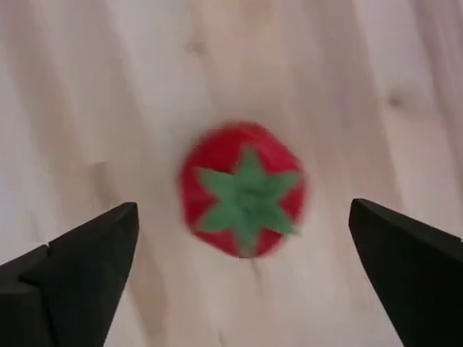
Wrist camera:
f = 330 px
Checking: how far is the red toy tomato at <243, 190> from my camera right now?
(1) 63.8 centimeters
(2) 29.7 centimeters
(3) 13.8 centimeters
-> 3
